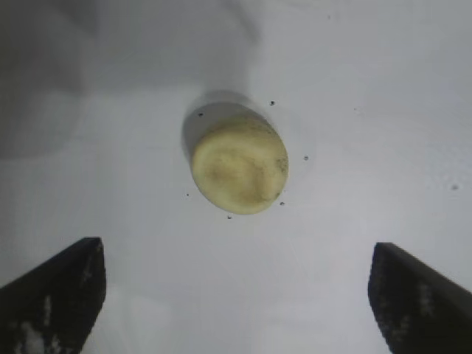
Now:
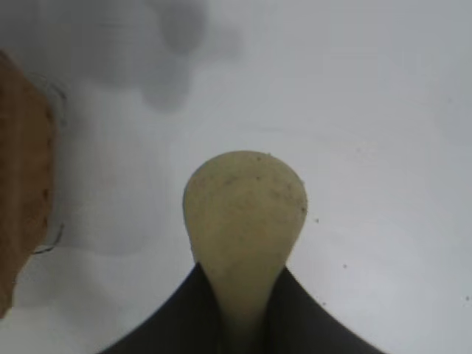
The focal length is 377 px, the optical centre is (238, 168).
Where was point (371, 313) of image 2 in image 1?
[324, 200]
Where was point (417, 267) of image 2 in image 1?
[378, 140]
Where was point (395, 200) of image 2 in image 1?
[351, 56]
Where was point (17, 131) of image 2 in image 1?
out of view
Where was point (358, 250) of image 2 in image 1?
[306, 125]
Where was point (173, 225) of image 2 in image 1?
[71, 109]
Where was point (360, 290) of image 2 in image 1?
[310, 173]
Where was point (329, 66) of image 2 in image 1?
out of view
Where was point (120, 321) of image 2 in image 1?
[23, 232]
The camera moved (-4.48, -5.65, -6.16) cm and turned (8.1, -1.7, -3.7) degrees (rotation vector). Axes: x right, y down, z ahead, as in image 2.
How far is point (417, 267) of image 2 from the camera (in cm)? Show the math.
Same point in image 1: (378, 140)
Lens distortion: small
Without the rotation = (378, 140) rotated by (-8.1, 1.7, 3.7) degrees = (391, 203)
Shift in y = 203 - 267 = -64 px
Pixels from centre = 203 - 168 = 35 px
Depth = (focal length * move down - pixels from centre * move ahead) / shift = (377 * (-5.65) - 35 * (-6.16)) / (-64) = (-2130.05 - (-215.6)) / (-64) = -1914.45 / (-64) = 29.9 cm
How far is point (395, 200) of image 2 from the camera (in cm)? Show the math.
Same point in image 1: (351, 56)
Lens distortion: small
Without the rotation = (351, 56) rotated by (-8.1, 1.7, 3.7) degrees = (365, 119)
Shift in y = 119 - 200 = -81 px
Pixels from centre = 119 - 168 = -49 px
Depth = (focal length * move down - pixels from centre * move ahead) / shift = (377 * (-5.65) - (-49) * (-6.16)) / (-81) = (-2130.05 - 301.84) / (-81) = -2431.89 / (-81) = 30.0 cm
